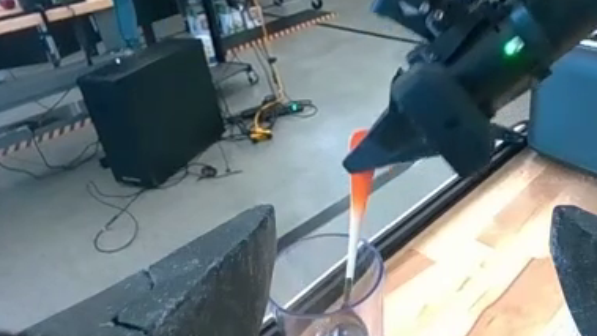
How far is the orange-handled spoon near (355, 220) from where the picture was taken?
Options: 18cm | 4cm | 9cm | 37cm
37cm
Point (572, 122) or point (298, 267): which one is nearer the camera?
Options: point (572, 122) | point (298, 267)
point (298, 267)
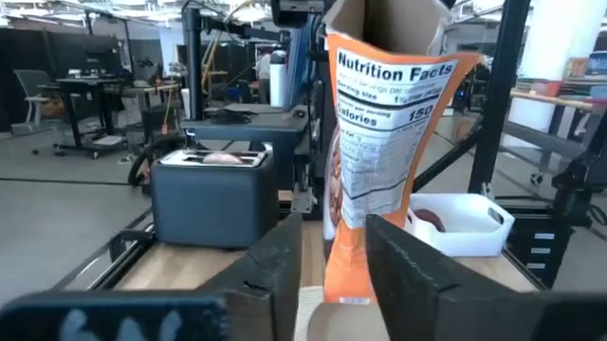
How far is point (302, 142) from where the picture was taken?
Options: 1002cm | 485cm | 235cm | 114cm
114cm
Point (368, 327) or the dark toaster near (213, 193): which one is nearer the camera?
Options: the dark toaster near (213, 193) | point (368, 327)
point (368, 327)
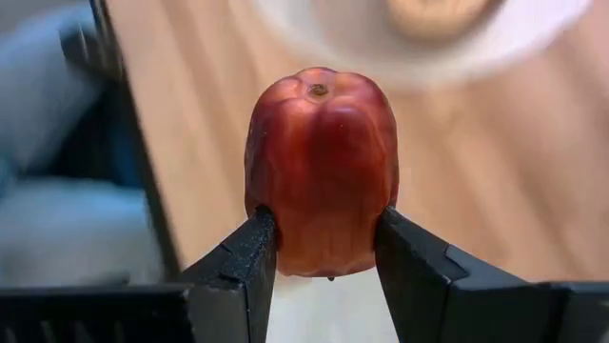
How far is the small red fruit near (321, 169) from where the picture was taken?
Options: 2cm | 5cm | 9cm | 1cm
9cm
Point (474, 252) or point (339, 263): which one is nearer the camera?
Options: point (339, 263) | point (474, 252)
point (339, 263)
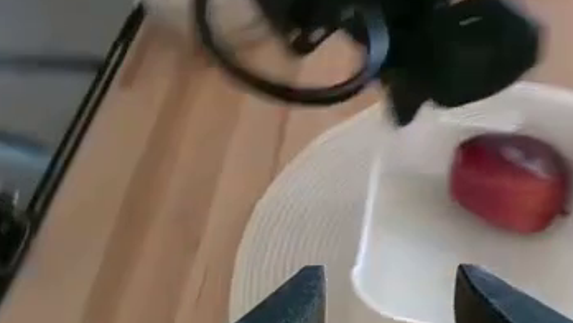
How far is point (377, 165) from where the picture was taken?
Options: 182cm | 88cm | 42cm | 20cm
42cm
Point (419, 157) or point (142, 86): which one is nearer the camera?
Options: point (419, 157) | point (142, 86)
point (419, 157)
